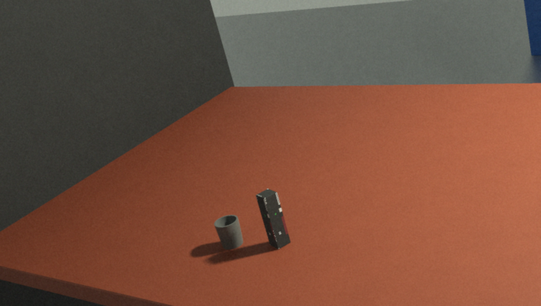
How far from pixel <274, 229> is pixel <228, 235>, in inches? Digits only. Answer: 3
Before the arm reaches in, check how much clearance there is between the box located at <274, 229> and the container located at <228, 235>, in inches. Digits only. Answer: 2
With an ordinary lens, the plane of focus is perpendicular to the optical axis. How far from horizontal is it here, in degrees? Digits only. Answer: 68
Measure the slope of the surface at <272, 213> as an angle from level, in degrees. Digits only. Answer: 90
